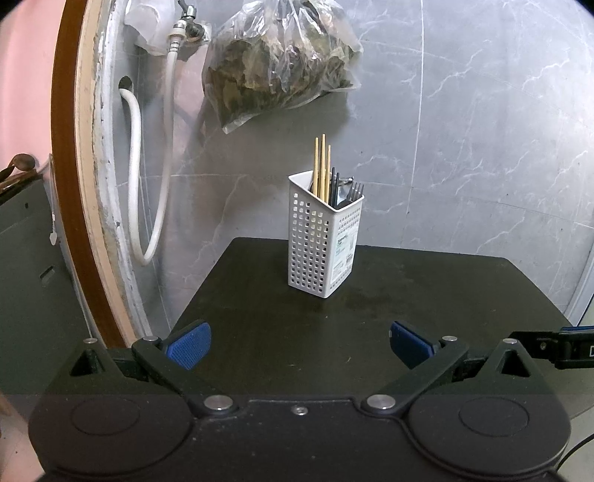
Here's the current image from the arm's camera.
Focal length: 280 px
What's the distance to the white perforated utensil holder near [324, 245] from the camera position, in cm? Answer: roughly 40.2 centimeters
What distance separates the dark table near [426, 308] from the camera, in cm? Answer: roughly 43.3 centimeters
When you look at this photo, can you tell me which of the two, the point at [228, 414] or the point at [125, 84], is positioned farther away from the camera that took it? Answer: the point at [125, 84]
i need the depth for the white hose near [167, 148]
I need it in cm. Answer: roughly 58.8 centimeters
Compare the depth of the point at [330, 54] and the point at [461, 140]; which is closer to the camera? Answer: the point at [330, 54]
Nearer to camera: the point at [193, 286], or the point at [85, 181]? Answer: the point at [85, 181]
